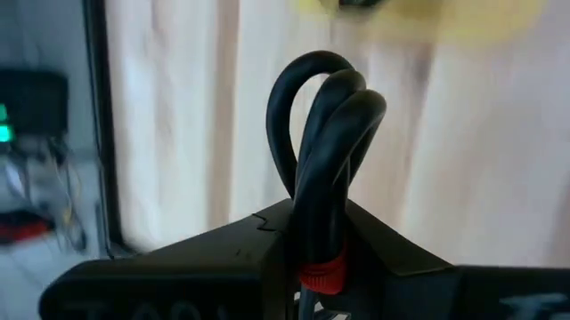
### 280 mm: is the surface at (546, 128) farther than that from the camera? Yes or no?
no

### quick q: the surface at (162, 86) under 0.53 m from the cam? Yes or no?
yes

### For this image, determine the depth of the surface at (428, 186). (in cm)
21.5 cm

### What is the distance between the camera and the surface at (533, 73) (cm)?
17.3 cm

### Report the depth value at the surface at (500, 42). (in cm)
17.9 cm

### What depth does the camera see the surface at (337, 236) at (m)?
0.080 m

